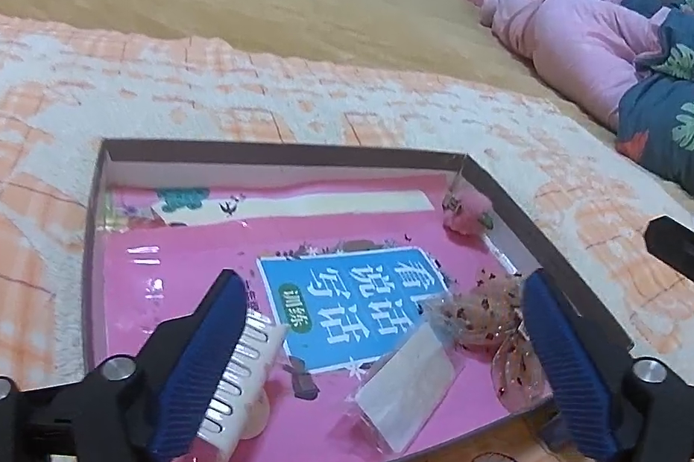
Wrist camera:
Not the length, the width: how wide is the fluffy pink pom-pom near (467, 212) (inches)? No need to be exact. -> 2in
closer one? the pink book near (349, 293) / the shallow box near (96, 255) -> the shallow box
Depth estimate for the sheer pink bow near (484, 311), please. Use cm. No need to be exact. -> 26cm
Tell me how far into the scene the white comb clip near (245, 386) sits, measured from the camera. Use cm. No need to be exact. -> 16cm
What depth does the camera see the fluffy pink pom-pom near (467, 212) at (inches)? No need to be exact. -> 14in
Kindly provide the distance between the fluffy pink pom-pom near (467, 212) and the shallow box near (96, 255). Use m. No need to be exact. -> 0.26m
